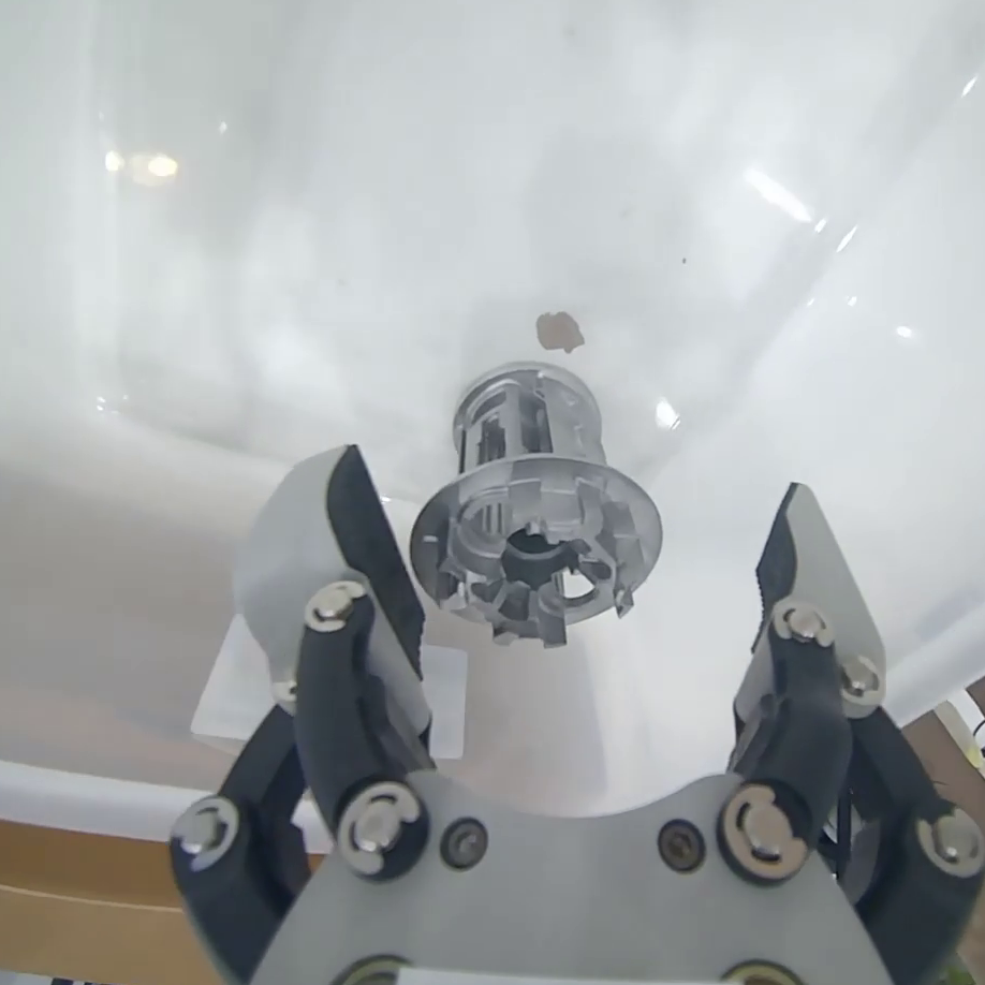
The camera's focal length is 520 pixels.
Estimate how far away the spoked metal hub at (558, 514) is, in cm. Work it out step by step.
Physical size ≈ 5.2 cm
Opposite edges: (456, 478), (658, 551)
Apparent size = sqrt((658 - 456)^2 + (551 - 478)^2) = 215 px
Distance = focal length * physical size / apparent size = 520 * 5.2 / 215 = 12.6 cm
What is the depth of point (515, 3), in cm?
9.7
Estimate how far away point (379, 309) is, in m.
0.139
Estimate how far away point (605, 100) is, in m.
0.112
